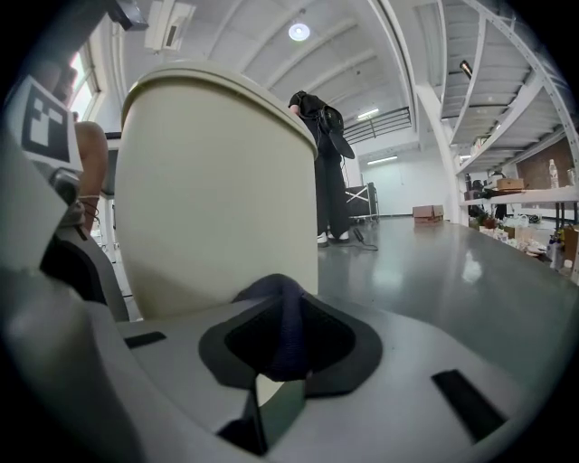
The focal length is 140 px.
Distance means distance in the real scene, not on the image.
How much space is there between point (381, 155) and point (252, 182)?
5848 mm

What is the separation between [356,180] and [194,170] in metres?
3.63

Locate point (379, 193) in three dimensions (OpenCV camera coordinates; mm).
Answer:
(3528, -1326, 4747)

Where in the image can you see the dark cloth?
(289,324)

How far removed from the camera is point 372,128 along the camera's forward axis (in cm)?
374.2

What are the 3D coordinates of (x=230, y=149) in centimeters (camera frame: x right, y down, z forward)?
(-5.0, -6.6, 10.0)

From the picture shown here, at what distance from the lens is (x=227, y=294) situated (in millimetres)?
104

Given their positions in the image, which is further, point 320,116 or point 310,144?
point 320,116

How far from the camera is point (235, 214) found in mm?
109

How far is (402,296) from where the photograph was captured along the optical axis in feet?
1.06

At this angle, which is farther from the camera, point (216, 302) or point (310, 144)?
point (310, 144)

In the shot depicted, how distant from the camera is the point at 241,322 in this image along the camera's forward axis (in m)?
0.06

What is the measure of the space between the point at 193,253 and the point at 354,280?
560mm

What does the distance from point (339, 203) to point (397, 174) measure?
4.97 m

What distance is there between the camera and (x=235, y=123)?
0.10 m

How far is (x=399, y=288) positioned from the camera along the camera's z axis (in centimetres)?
37.1

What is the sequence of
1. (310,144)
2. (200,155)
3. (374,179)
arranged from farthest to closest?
1. (374,179)
2. (310,144)
3. (200,155)

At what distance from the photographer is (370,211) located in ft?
7.51
